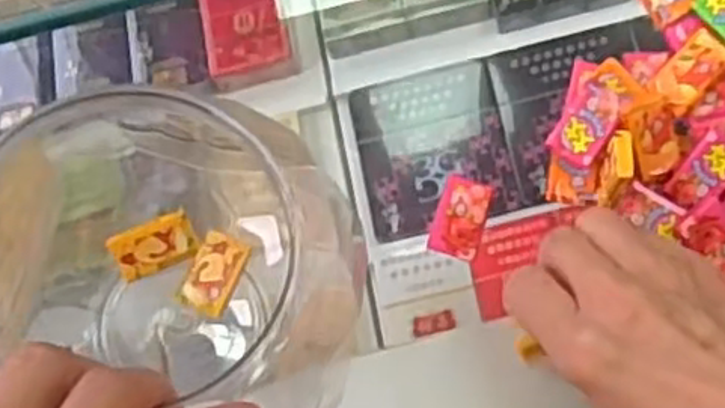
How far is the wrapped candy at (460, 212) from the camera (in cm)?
43.5
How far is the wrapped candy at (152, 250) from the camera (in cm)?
42.9
